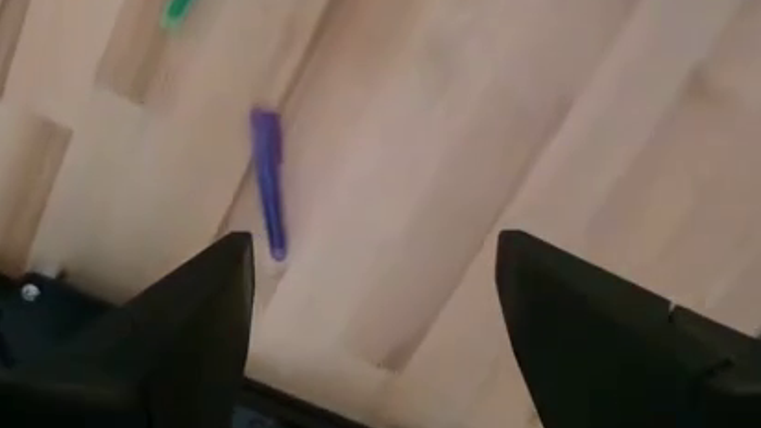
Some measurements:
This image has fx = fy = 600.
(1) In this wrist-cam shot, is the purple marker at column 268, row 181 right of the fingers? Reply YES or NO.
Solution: NO.
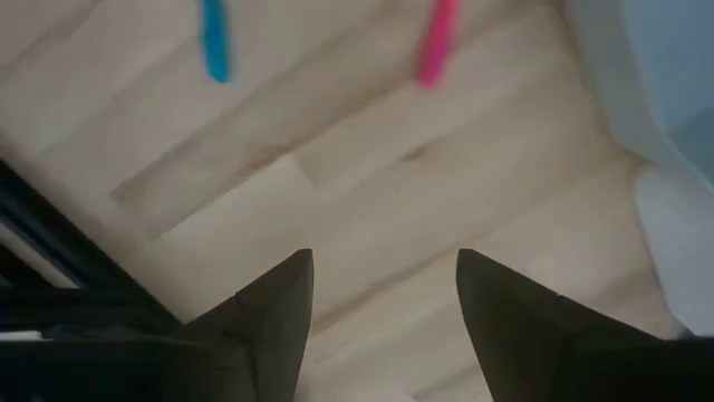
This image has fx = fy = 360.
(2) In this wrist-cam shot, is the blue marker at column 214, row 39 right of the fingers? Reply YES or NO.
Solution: NO.
